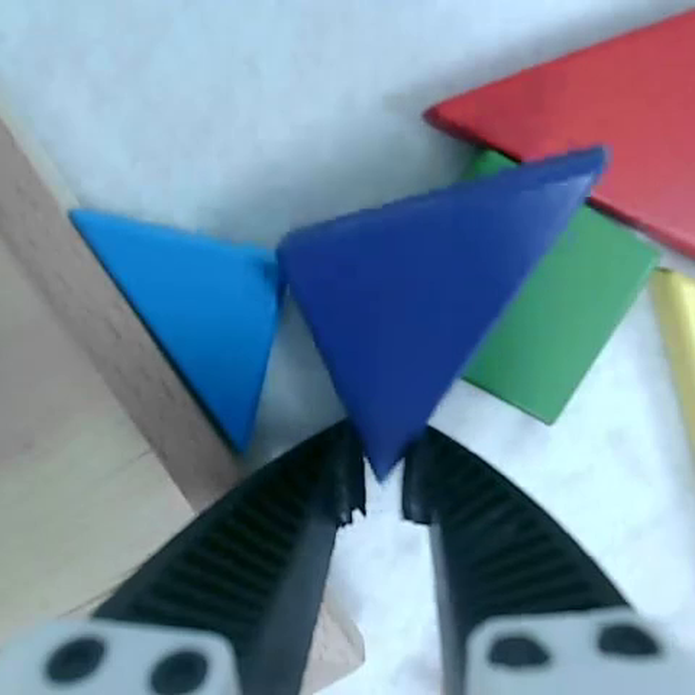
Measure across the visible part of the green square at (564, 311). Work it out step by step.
True size ≈ 3.5 cm
Edges: (507, 400), (620, 226)
Apparent size = √((620 - 507)² + (400 - 226)²) = 207 px
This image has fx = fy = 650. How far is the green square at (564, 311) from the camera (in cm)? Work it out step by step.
Distance = focal length × true size / apparent size = 650 × 3.5 / 207 = 11.0 cm
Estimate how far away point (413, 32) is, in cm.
10.5
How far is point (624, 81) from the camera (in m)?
0.105
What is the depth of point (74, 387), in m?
0.110
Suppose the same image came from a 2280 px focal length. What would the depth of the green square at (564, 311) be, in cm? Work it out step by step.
Distance = focal length × true size / apparent size = 2280 × 3.5 / 207 = 38.6 cm
